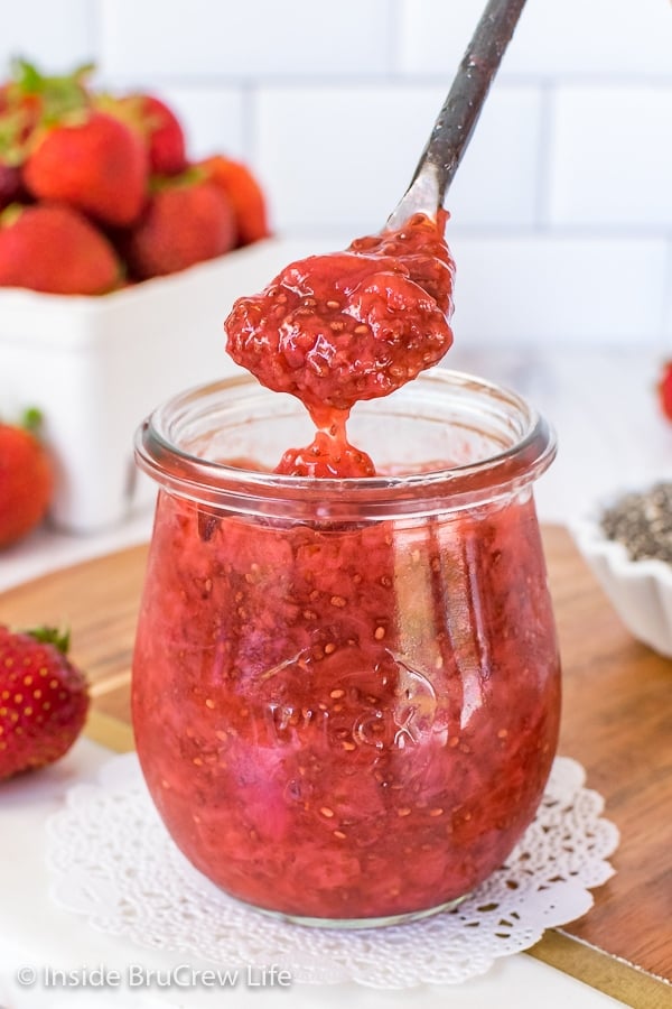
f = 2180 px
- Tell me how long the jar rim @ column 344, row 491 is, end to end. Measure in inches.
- 2.7 inches.
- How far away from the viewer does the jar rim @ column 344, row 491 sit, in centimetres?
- 34.7 centimetres.
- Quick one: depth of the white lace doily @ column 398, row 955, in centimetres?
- 36.4 centimetres.
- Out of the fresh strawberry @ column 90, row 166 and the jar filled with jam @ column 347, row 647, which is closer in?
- The jar filled with jam.
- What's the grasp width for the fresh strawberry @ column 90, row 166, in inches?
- 1.3 inches.
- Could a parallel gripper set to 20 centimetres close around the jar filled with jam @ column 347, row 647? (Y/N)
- Y.
